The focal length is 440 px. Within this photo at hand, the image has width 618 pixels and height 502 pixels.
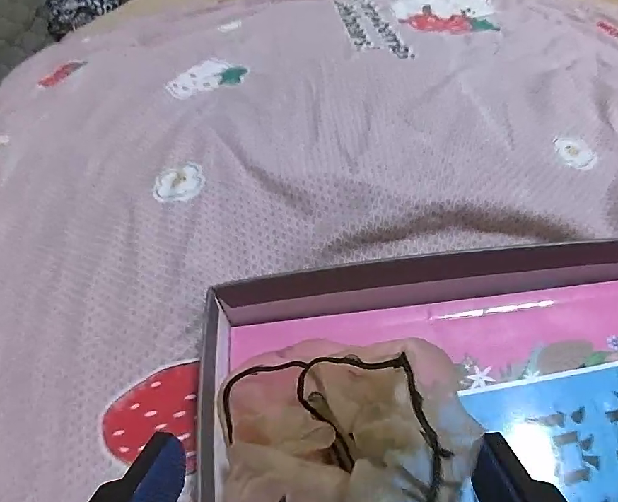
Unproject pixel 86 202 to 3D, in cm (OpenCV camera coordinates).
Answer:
(-15.4, -3.8, 27.6)

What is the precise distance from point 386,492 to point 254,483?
4.5cm

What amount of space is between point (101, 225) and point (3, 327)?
0.091 metres

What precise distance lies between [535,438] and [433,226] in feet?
0.394

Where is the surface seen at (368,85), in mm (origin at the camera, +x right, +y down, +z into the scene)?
(45, -133, 329)

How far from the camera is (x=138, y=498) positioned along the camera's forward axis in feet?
0.266

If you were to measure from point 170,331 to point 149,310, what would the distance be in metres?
0.019

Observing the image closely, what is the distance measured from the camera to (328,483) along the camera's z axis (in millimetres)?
115

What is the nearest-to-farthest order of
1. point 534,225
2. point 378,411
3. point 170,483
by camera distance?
point 170,483 < point 378,411 < point 534,225

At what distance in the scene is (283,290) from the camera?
19.6 cm

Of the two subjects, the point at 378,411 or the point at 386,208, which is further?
the point at 386,208

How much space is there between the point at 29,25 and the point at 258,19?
22.64 inches

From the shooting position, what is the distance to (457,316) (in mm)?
198

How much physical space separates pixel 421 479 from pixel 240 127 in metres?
0.262

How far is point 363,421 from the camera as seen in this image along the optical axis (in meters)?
0.127

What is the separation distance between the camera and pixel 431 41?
390 millimetres

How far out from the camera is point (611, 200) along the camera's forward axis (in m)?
0.231

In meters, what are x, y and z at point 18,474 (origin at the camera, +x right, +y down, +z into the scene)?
(-0.148, 0.103, 0.161)

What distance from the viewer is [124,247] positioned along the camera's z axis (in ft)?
0.802

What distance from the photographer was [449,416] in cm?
11.4

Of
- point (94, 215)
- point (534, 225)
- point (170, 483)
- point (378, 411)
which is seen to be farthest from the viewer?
point (94, 215)

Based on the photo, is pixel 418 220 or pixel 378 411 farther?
pixel 418 220

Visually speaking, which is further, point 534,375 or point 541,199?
point 541,199
